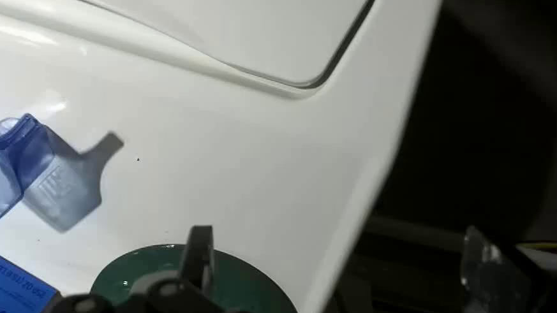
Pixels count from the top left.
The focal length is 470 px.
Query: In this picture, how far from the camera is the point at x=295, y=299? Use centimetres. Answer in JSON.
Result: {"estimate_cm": 48.4}
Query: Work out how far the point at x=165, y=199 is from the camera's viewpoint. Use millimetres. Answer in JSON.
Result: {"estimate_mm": 444}
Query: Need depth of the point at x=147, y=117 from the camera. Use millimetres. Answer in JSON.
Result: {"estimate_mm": 409}
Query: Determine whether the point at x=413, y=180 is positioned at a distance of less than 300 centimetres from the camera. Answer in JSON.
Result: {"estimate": true}
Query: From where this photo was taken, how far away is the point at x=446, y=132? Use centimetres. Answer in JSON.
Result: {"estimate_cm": 124.9}
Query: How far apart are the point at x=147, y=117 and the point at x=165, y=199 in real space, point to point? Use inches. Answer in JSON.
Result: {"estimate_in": 3.3}
